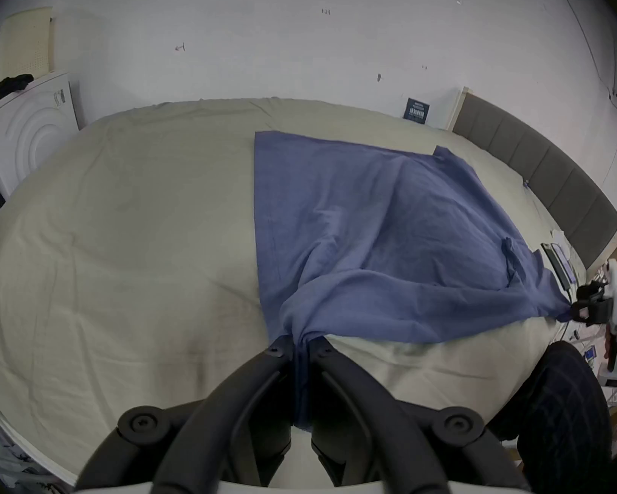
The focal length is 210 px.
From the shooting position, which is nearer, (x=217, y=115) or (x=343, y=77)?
(x=217, y=115)

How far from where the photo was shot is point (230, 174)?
314 millimetres

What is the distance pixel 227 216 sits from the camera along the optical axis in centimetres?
25.3

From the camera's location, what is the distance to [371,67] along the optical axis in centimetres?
82.4

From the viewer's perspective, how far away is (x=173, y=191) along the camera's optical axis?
0.27 metres

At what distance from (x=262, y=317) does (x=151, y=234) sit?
171 millimetres

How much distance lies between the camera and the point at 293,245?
23.2 cm

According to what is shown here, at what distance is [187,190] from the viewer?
0.27 meters

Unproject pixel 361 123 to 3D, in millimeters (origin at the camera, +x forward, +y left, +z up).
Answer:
(661, -190, 434)

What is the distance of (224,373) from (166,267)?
124 millimetres

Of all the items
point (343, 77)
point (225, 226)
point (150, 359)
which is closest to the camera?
point (150, 359)

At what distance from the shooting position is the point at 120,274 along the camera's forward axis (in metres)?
0.17

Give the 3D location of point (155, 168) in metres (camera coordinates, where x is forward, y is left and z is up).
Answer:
(0.304, 0.273, 0.140)

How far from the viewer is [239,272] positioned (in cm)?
20.6

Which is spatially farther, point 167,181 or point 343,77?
point 343,77

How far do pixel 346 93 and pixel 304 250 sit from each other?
1.07 meters

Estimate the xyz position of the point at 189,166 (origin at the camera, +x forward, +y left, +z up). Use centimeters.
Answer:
(31.8, 20.5, 13.9)

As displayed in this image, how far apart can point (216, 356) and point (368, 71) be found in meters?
1.27

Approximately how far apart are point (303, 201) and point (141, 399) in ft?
0.92

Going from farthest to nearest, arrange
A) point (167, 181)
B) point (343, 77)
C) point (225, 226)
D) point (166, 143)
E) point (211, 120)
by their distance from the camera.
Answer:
point (343, 77), point (211, 120), point (166, 143), point (167, 181), point (225, 226)

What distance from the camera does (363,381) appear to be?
66 millimetres

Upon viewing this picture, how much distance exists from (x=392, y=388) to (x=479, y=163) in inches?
37.44

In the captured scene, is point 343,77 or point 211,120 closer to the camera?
point 211,120
